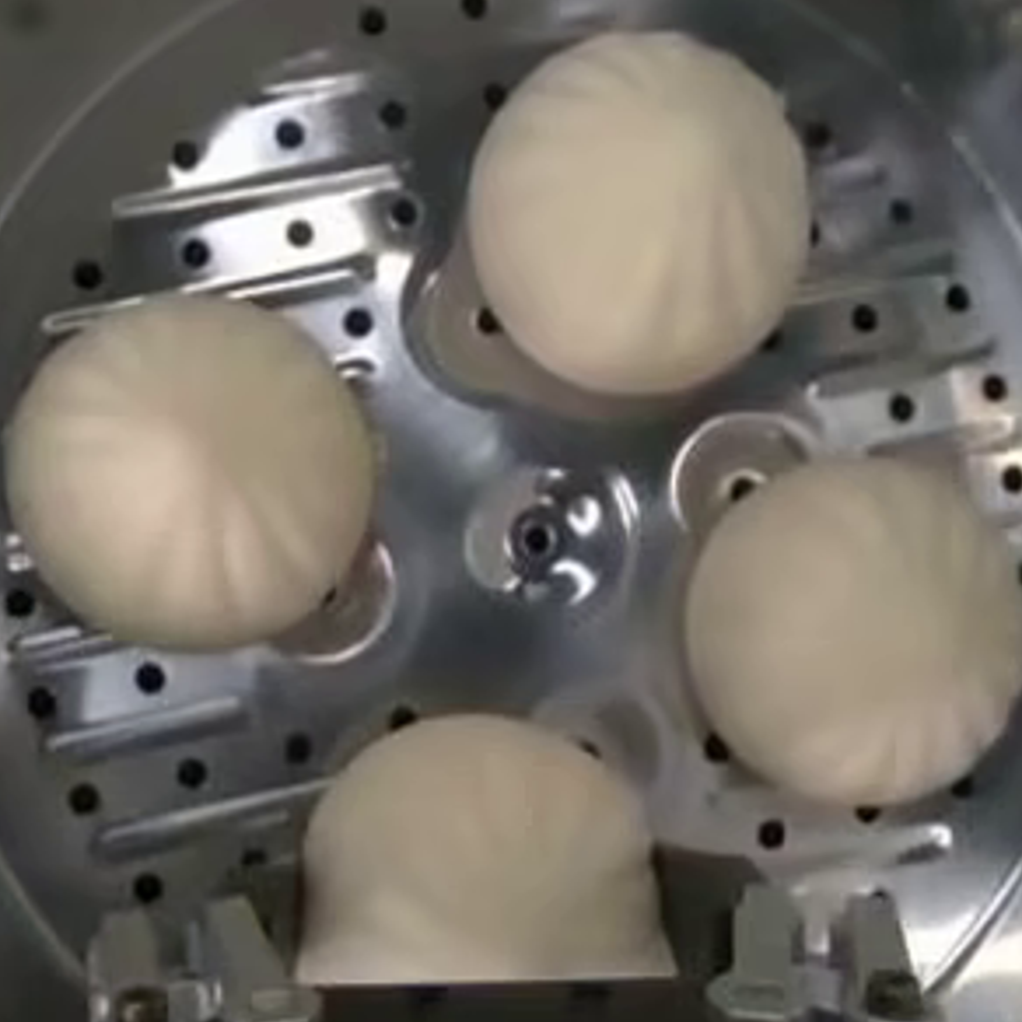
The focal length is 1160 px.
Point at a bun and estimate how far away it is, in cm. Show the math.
Location: (481, 855)
Endpoints: (307, 852), (650, 845)
Apparent size = sqrt((650 - 307)^2 + (852 - 845)^2) = 343 px
Real size ≈ 7.0 cm
Depth = focal length * real size / apparent size = 1160 * 7.0 / 343 = 23.7 cm
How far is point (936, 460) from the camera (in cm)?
26.0
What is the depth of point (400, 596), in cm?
26.3
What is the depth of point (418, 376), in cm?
26.4
